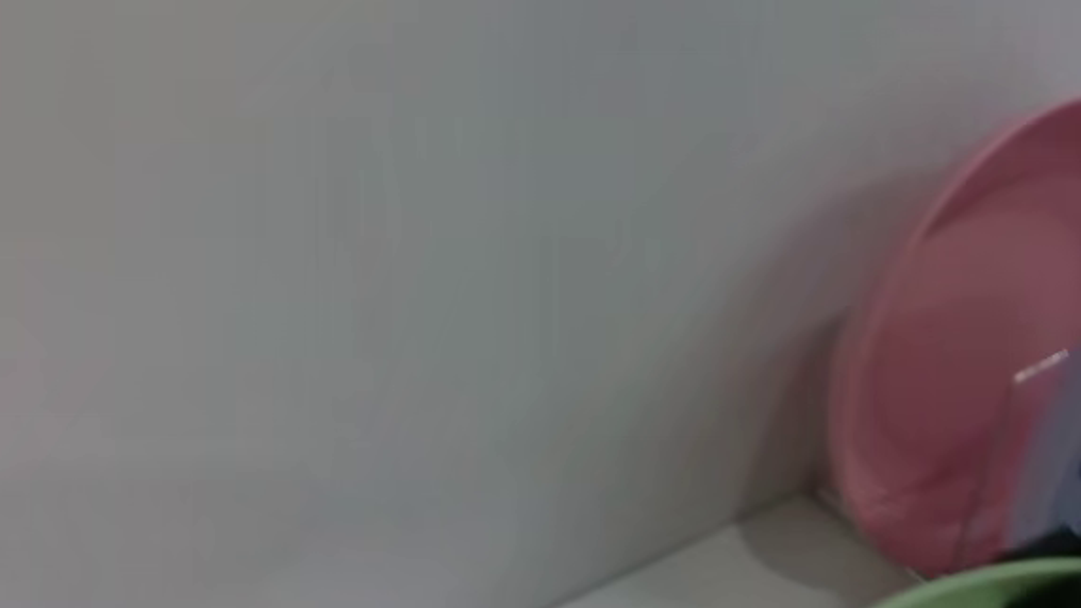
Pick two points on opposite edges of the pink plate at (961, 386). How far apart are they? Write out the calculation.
Real size ≈ 17.0 cm
Edge pixels: (883, 549), (1041, 116)
Size in pixels = √((1041 - 883)² + (549 - 116)²) = 461 px
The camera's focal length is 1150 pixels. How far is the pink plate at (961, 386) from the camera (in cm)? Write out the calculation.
Distance = focal length · real size / size in pixels = 1150 · 17.0 / 461 = 42.4 cm
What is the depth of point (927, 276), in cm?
43.7
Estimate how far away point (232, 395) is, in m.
0.33
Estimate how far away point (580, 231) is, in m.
0.37
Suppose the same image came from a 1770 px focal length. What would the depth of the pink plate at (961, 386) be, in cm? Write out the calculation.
Distance = focal length · real size / size in pixels = 1770 · 17.0 / 461 = 65.3 cm
